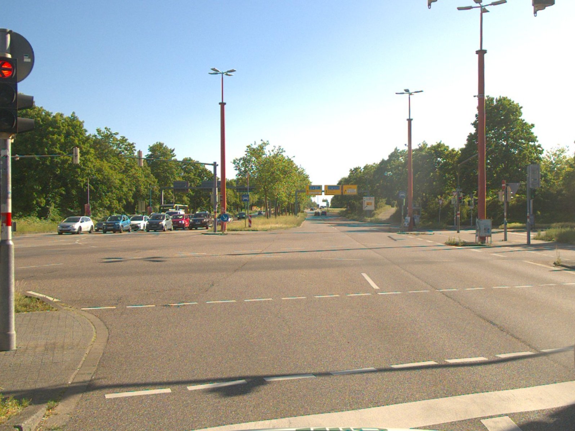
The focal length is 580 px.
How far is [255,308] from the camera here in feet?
32.0

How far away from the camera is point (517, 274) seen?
14.9 meters

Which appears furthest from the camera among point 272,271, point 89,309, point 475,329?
point 272,271

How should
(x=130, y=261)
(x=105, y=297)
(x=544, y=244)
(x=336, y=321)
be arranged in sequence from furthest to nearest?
(x=544, y=244)
(x=130, y=261)
(x=105, y=297)
(x=336, y=321)

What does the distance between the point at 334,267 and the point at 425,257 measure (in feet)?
15.9

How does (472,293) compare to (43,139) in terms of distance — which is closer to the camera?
(472,293)

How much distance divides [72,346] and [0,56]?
3.24 metres

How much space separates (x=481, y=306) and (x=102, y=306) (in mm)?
6476

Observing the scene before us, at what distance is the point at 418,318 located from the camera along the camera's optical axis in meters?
8.80

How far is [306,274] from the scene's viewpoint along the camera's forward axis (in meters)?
14.9

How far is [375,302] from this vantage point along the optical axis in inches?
411

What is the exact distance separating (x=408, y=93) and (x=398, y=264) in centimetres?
3979

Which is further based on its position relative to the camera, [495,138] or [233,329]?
[495,138]

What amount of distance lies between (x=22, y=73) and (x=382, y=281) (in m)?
9.10

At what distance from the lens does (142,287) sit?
12.5 metres

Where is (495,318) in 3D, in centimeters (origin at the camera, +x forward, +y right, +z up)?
(876, 319, -151)

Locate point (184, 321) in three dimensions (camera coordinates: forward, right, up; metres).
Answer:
(8.64, -1.52, -1.49)

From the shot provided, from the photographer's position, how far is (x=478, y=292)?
1168cm

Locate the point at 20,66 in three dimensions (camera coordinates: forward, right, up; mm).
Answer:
(6856, -3094, 1644)

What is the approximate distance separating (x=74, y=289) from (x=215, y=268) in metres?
4.98

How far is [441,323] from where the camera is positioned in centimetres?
842

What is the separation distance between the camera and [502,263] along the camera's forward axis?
18.2 meters

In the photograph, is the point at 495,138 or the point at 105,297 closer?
the point at 105,297
